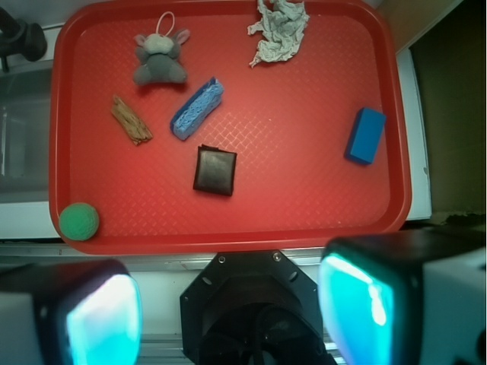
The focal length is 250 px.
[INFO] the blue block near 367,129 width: 3 cm.
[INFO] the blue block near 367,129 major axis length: 6 cm.
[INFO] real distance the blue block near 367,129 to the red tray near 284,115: 10 cm.
